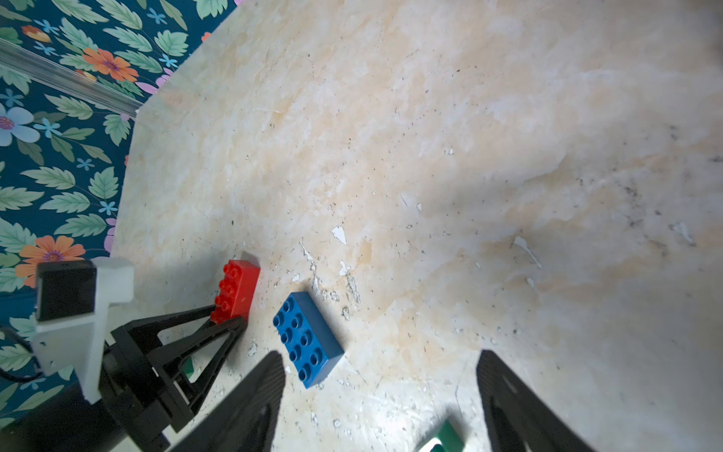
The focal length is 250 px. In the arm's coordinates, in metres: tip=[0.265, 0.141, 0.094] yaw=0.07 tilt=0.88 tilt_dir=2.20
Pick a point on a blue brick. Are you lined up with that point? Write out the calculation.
Blue brick: pixel (314, 350)
Going straight down, the gripper lands at: (446, 333)
Offset right in the image: about -0.095 m
Offset up in the image: about -0.017 m
Image right, in the arm's axes = (cos(yaw), sin(yaw)) = (cos(0.07), sin(0.07)) = (0.998, 0.070)
Image up, in the arm's axes = (-sin(yaw), cos(yaw)) = (-0.070, 0.998)
Move = offset right * image right + offset up * image up = -0.095 * (0.998, 0.070) + (-0.017) * (-0.070, 0.998) = (-0.094, -0.024) m
New position = tip + move = (0.265, 0.141) + (-0.094, -0.024) = (0.171, 0.117) m
Length of the move = sqrt((-0.094)^2 + (-0.024)^2) = 0.097 m
Lined up (within 0.02 m)? 0.097 >= 0.02, so no
